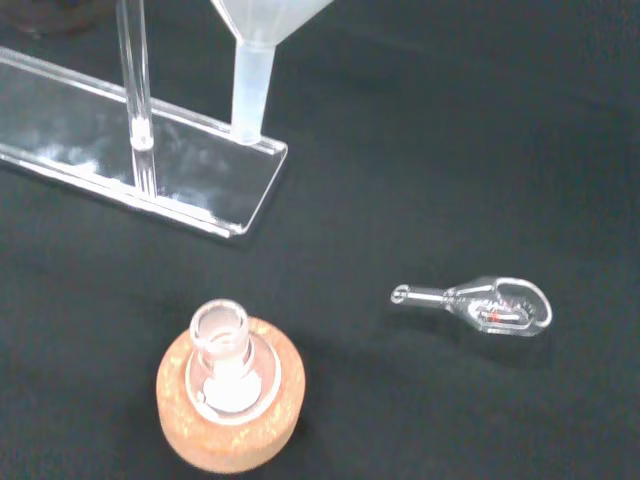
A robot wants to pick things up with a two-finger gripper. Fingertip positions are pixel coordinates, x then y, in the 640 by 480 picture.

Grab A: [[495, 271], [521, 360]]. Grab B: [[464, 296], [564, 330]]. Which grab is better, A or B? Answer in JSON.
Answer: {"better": "A", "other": "finger_hits_object"}

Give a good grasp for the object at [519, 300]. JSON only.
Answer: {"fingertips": [[462, 275], [472, 342]]}

